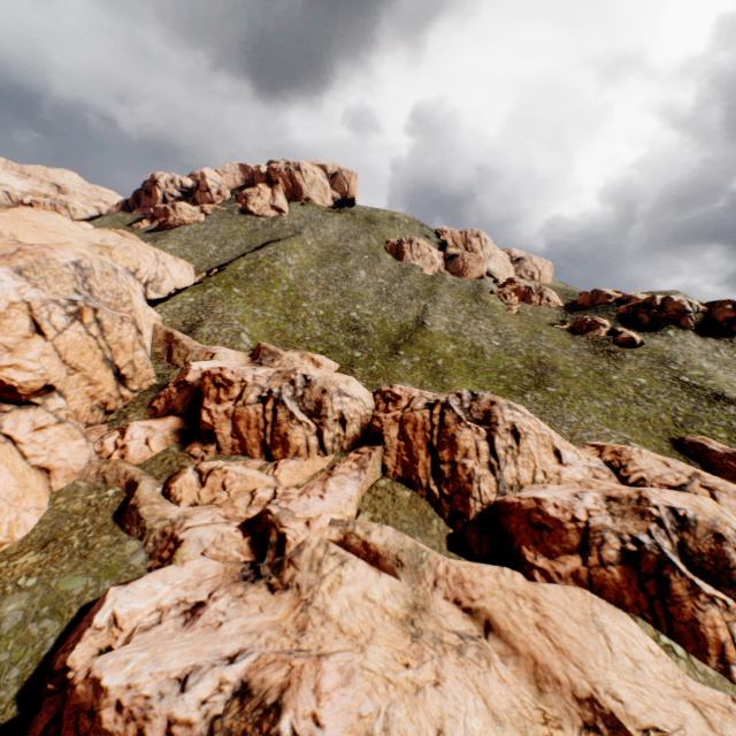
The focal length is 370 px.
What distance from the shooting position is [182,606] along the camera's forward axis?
20.0 m

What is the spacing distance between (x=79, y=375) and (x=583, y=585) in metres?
43.1

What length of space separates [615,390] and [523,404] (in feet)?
49.3

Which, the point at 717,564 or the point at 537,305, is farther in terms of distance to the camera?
the point at 537,305

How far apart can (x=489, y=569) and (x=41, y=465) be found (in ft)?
114

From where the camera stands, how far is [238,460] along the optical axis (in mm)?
33562

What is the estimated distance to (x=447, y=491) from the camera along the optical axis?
30.0 meters

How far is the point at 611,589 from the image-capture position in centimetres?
2239

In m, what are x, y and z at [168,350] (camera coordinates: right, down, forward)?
(-25.72, -2.30, 47.44)

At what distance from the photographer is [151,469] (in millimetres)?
31875

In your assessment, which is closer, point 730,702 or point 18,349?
point 730,702

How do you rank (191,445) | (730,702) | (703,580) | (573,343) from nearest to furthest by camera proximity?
(730,702), (703,580), (191,445), (573,343)

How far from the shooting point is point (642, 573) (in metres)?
22.4

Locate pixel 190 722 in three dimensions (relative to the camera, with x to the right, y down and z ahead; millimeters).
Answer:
(-6405, 12789, 13266)

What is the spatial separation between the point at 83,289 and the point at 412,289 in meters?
55.7

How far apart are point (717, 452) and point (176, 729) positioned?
48812 millimetres

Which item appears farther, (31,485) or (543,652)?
(31,485)

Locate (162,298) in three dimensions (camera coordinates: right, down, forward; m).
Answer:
(-31.41, -10.65, 56.31)

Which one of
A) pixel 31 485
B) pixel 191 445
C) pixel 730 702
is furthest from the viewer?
pixel 191 445

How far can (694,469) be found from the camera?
33.2 metres

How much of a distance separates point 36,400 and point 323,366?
28729mm

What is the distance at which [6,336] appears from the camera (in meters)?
28.6

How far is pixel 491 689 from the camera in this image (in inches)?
667
